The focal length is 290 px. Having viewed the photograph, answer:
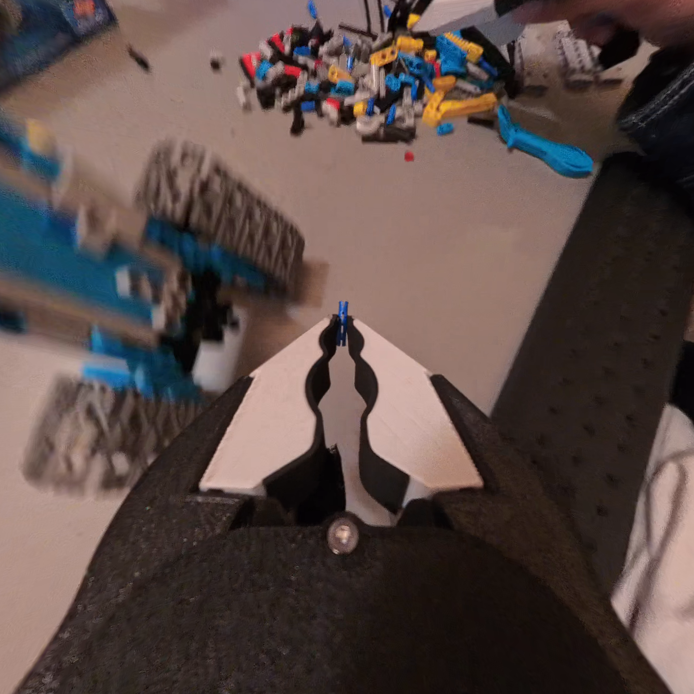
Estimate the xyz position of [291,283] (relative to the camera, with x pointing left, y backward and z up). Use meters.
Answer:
(0.035, -0.185, 0.040)

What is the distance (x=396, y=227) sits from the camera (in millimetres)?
235

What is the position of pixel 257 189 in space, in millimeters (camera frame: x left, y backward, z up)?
(71, -232, 125)

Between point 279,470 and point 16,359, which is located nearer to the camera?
point 279,470

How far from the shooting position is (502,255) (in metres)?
0.24

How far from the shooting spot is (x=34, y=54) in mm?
231

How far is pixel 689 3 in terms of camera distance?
0.583ft

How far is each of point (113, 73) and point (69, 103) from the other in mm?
44

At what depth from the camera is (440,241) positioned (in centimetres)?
23.5

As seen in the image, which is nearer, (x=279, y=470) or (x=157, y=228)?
(x=279, y=470)

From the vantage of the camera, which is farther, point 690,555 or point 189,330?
point 690,555

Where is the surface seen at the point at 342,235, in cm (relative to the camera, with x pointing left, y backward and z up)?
(0.4, -22.9, 8.8)

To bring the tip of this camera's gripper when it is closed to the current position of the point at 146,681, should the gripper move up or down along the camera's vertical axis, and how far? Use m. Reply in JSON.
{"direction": "down", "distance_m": 0.057}

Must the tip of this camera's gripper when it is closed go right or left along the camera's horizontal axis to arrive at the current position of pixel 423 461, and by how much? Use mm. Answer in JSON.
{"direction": "right", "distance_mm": 18}

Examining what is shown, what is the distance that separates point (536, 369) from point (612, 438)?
0.201 feet

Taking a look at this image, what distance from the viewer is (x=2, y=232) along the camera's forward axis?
0.09 metres

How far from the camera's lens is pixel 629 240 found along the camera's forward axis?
226mm

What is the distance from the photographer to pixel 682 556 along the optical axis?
0.666 feet

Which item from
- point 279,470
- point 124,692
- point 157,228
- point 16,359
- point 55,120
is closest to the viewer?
point 124,692

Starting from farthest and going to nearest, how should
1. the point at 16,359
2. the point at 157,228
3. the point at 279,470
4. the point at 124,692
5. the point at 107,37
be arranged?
the point at 107,37, the point at 16,359, the point at 157,228, the point at 279,470, the point at 124,692

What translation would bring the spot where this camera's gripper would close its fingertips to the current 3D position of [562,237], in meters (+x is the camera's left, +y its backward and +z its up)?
(-0.181, -0.092, 0.078)

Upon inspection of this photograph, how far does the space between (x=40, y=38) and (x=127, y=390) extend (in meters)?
0.32

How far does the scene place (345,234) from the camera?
0.753ft

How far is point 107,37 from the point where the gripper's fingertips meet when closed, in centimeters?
34.2

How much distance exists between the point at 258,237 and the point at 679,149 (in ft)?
1.03

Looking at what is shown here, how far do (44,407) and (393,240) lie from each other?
265 millimetres

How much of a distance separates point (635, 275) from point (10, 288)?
1.130ft
